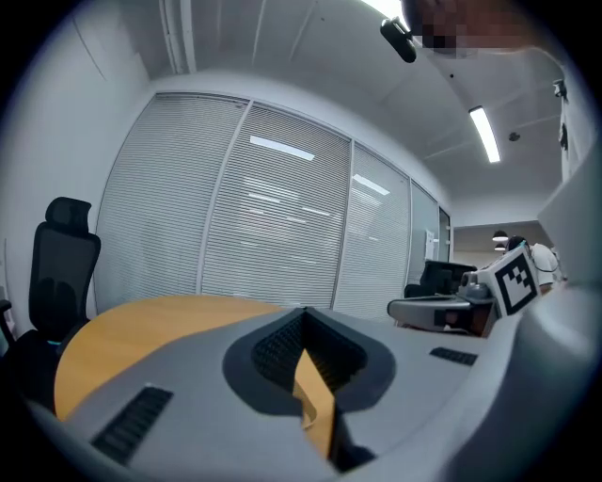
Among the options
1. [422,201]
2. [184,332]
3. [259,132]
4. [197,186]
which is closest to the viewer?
[184,332]

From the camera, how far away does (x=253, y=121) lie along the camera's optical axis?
0.894 metres

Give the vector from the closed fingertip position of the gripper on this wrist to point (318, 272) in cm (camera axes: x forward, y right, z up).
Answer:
(97.5, 12.3, -19.2)

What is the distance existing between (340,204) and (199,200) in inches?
41.30

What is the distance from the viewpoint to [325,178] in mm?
1105

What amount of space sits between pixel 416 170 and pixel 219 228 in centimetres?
254.0

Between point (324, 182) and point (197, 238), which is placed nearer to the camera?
point (197, 238)

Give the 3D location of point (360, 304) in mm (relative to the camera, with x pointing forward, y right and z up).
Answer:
(1238, 566, -610)

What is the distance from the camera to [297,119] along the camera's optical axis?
1021mm

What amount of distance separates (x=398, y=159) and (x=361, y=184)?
0.881m

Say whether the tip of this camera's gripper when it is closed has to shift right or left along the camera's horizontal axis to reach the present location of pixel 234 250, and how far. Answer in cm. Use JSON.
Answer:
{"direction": "left", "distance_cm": 44.5}

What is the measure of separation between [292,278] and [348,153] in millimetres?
1231

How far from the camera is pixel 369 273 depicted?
49.76 inches

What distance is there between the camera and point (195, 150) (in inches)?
29.94

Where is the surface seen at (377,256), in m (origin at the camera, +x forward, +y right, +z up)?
(1.302, 0.752, -0.153)

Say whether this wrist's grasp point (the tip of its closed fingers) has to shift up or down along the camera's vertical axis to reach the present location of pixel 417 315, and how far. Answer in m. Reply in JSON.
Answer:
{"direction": "down", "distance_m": 0.035}

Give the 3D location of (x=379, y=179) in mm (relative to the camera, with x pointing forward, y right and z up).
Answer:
(1328, 827, 657)

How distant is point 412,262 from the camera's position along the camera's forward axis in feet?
5.007

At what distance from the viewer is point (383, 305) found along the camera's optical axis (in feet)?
4.447

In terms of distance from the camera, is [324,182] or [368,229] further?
[368,229]

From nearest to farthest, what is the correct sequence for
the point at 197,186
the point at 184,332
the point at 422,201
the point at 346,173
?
1. the point at 184,332
2. the point at 197,186
3. the point at 346,173
4. the point at 422,201

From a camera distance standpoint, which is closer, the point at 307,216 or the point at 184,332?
the point at 184,332

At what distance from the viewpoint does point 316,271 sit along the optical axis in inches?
42.49

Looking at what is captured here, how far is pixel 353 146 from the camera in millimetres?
1195

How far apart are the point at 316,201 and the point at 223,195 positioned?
673 mm

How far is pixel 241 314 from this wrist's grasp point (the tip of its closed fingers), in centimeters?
70.6

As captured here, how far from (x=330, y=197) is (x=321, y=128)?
2.230 feet
